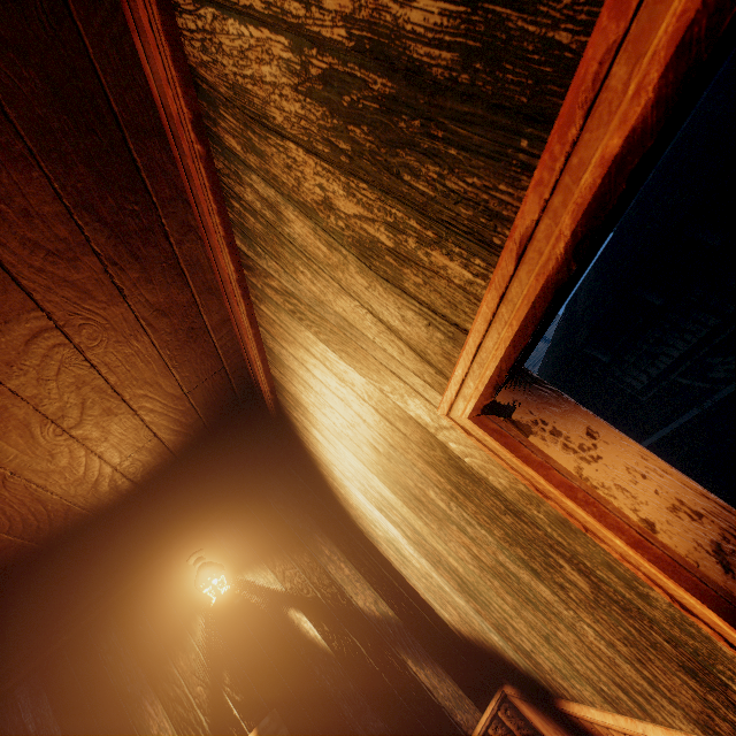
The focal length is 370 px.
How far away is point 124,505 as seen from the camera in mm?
2943

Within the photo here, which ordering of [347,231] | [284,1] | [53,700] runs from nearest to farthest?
[284,1], [347,231], [53,700]

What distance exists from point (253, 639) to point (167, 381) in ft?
8.27

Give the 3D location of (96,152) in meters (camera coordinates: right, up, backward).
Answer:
(-1.10, 0.87, -1.49)

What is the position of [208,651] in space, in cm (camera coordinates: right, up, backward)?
(-140, -250, -325)

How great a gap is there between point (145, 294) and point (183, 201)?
0.54 meters

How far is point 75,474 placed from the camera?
2395 mm

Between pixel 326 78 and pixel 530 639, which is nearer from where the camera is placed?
pixel 326 78

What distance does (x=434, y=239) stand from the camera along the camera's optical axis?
1001 mm

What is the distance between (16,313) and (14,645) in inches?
124

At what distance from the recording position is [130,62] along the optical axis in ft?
4.60

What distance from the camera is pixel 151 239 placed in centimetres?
185

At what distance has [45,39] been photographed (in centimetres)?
122

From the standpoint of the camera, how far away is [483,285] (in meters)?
0.97

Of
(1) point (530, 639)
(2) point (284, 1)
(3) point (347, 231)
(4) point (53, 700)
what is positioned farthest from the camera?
(4) point (53, 700)

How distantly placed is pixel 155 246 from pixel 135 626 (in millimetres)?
3438

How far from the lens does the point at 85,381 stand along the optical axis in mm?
2055

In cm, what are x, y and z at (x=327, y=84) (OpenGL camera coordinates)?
(-11, 74, -97)

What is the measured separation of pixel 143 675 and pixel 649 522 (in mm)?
4059

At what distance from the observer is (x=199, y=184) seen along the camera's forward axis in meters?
1.67

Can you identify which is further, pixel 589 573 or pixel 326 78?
pixel 589 573

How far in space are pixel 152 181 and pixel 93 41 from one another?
0.49 meters

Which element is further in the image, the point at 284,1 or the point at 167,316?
the point at 167,316
